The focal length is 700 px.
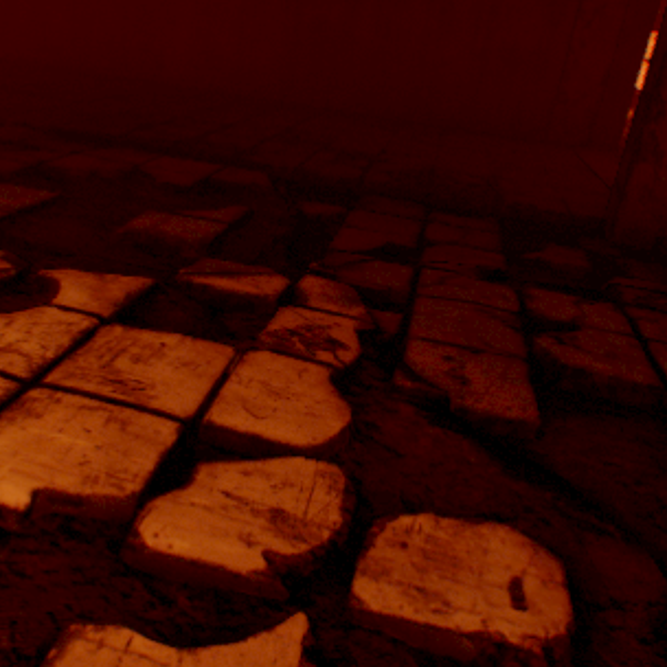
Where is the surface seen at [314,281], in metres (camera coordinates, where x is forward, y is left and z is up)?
(3.54, 0.11, 0.27)

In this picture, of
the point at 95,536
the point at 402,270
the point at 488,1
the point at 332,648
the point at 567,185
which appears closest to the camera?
the point at 332,648

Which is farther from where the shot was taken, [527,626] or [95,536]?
[95,536]

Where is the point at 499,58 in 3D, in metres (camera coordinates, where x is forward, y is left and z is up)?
(9.58, -2.22, 3.77)

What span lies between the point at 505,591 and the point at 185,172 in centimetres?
436

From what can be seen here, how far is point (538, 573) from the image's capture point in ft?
6.05

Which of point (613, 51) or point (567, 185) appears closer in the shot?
point (567, 185)

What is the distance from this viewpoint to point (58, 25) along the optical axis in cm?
1034

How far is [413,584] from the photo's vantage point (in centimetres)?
174

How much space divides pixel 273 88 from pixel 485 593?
9.56 metres

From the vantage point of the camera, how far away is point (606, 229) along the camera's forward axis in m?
5.48

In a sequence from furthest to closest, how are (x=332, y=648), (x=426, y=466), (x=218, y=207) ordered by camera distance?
(x=218, y=207) → (x=426, y=466) → (x=332, y=648)

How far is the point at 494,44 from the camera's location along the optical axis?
9.52 m

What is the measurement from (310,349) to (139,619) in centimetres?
135

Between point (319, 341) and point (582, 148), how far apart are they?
8151mm

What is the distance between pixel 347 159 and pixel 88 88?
4226 millimetres

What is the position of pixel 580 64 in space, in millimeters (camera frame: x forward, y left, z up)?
(9457, -3248, 3602)

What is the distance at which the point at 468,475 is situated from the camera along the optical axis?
2312 millimetres

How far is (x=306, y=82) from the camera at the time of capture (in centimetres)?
1009

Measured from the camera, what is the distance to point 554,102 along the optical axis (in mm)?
9683

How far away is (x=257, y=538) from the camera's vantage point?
1.79 m

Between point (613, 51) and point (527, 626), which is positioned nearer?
point (527, 626)

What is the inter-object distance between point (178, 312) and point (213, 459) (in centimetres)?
113
